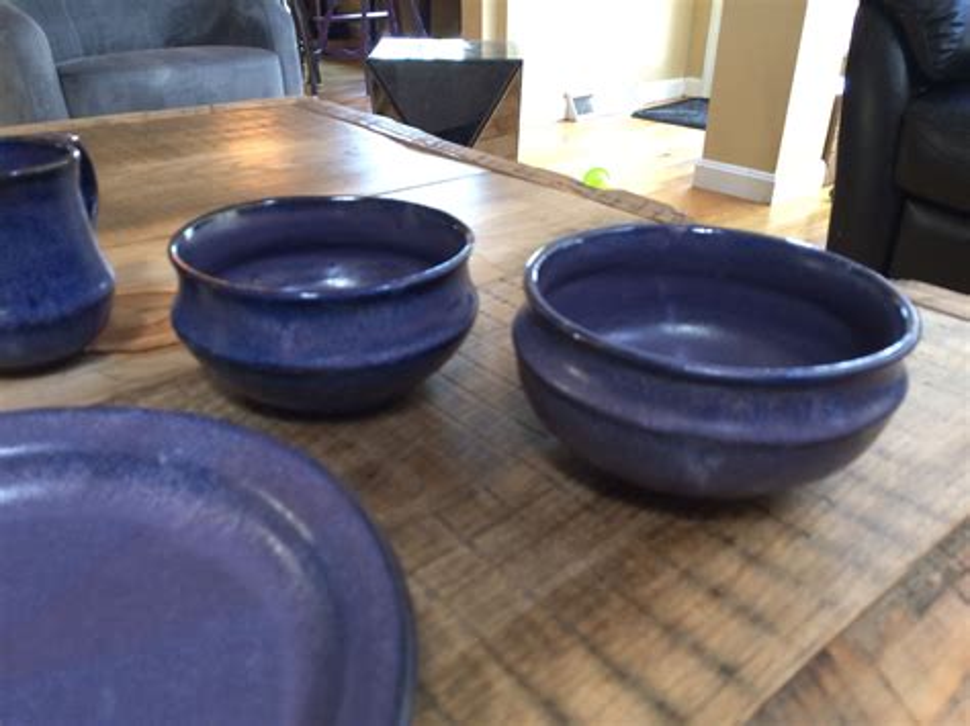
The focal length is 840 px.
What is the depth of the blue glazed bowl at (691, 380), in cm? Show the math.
Endpoints: (513, 339), (920, 339)
Physical size ≈ 18.1 cm
Size in pixels = 920 - 513 = 407 px
Depth = focal length × physical size / size in pixels = 840 × 18.1 / 407 = 37.4 cm
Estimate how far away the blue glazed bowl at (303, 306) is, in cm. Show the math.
Endpoints: (171, 306), (478, 304)
Physical size ≈ 15.3 cm
Size in pixels = √((478 - 171)² + (306 - 304)²) = 307 px
Depth = focal length × physical size / size in pixels = 840 × 15.3 / 307 = 41.9 cm
